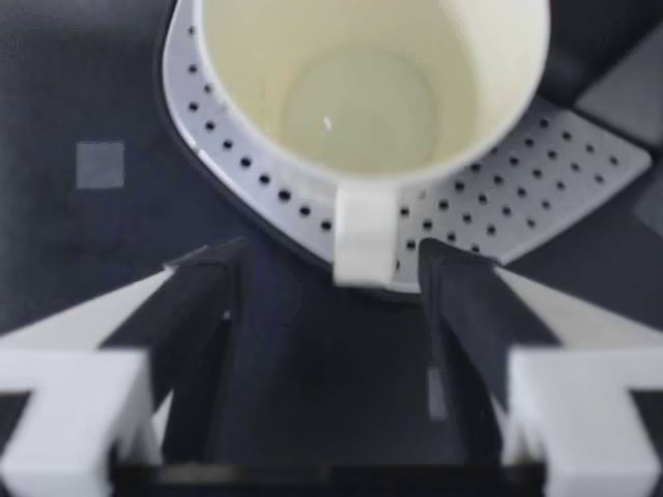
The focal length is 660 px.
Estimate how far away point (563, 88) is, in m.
0.227
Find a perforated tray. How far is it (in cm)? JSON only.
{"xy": [560, 166], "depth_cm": 23.0}
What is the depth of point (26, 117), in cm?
26.5
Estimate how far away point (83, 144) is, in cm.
26.5
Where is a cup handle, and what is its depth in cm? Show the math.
Position in the image: (367, 207)
Edges: (364, 285), (367, 183)
Size in pixels = sqrt((367 - 364)^2 + (285 - 183)^2) = 102 px
Real size: about 2.5 cm
Depth = focal length * real size / size in pixels = 660 * 2.5 / 102 = 16.2 cm
